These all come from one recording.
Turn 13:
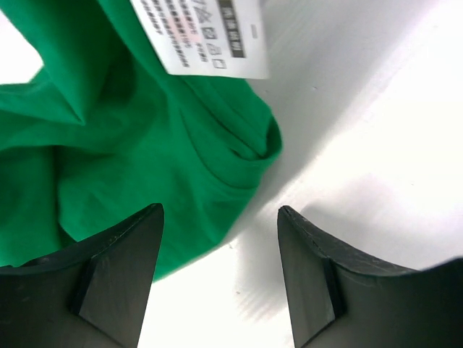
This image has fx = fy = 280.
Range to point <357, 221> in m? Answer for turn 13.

approx. 0.153 m

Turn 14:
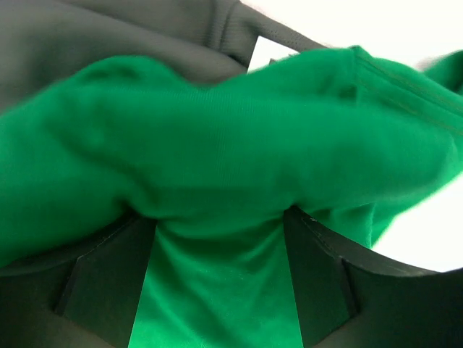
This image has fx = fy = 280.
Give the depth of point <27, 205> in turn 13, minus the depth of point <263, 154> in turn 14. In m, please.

0.052 m

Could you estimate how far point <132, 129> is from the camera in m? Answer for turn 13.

approx. 0.176 m

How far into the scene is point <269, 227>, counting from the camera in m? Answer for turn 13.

approx. 0.170 m

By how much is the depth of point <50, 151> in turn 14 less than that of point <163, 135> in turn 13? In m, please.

0.084 m

